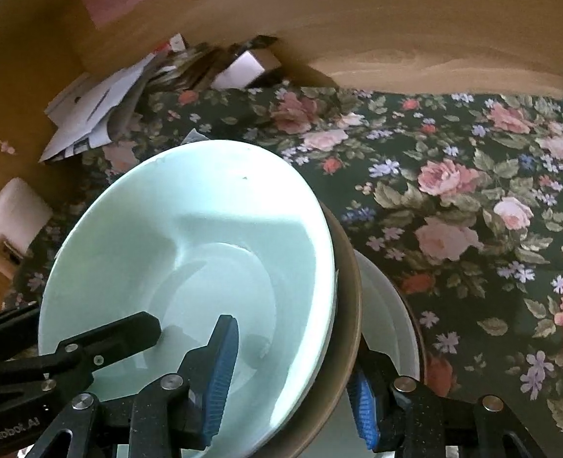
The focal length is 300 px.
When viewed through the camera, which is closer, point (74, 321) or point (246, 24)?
point (74, 321)

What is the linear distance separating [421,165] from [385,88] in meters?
0.163

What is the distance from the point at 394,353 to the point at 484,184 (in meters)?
0.179

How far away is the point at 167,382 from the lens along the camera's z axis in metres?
0.072

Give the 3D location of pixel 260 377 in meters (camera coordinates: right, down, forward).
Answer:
(-0.009, 0.060, 0.113)

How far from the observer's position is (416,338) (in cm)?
13.4

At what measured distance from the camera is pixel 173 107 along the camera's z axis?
0.316 metres

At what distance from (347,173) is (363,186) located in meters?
0.024

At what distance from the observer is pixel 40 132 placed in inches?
13.96

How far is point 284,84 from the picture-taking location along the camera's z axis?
1.114 feet

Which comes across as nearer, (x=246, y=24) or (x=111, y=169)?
(x=246, y=24)

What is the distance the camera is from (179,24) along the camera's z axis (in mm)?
345

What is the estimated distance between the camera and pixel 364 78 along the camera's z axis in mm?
355

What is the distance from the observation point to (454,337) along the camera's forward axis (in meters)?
0.146

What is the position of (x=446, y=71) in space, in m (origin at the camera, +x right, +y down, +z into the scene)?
(0.207, -0.205, 0.305)

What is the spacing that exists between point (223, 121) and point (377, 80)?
206 mm

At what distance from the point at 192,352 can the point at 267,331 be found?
43 millimetres

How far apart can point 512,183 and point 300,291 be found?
226 mm

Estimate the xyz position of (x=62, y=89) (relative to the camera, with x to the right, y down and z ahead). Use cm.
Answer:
(-38.0, -25.3, 38.4)

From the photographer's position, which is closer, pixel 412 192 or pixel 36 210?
pixel 412 192

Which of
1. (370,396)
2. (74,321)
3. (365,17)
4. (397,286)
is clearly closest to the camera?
(370,396)

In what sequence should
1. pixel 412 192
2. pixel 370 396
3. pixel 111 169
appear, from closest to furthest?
pixel 370 396 → pixel 412 192 → pixel 111 169

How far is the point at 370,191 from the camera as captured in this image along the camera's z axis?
9.93 inches
